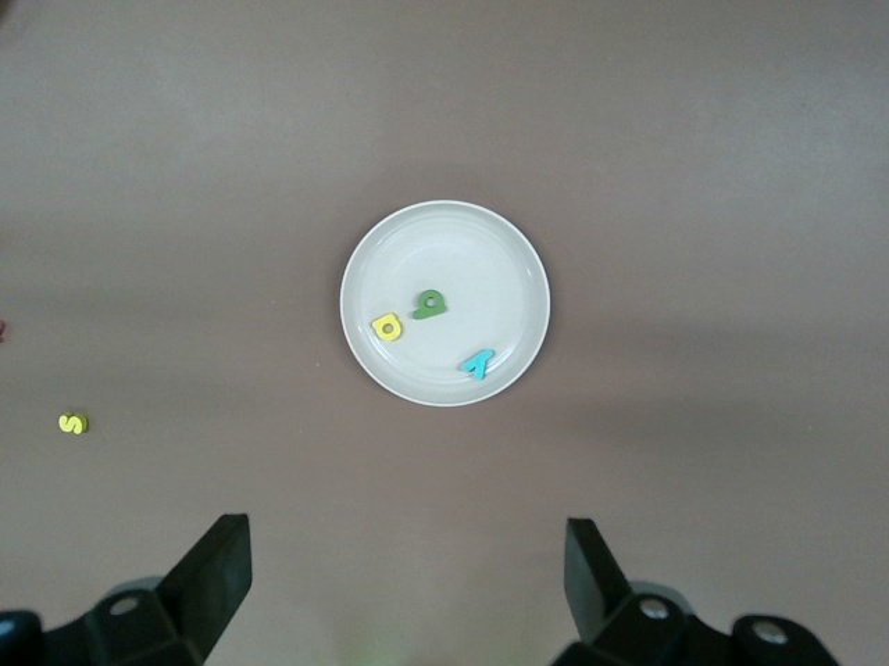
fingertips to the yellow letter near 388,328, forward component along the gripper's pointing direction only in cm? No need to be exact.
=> 37
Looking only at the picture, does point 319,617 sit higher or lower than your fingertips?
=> lower
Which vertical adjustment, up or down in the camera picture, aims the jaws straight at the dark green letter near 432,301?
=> up
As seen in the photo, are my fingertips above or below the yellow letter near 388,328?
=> below
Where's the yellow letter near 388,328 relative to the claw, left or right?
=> left
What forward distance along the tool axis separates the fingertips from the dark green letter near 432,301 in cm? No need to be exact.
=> 37
